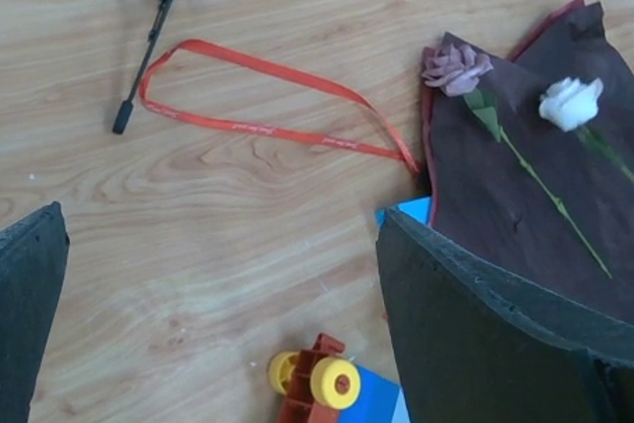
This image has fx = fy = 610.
Operator: Say whether the arm needs to shift left or right to align with the thin green stem at pixel (559,205). Tell me briefly.
Robot: Should be right.
Operator: How close are the fingertips to the white rose at pixel (567,108), distance-wise? A rough figure will do. Tell me briefly.
Robot: Close to 43 cm.
Operator: Tell me how much farther the gripper must advance to line up with the thin green stem at pixel (559,205). A rough figure will do. Tell me briefly.
Robot: 20 cm from the fingertips.
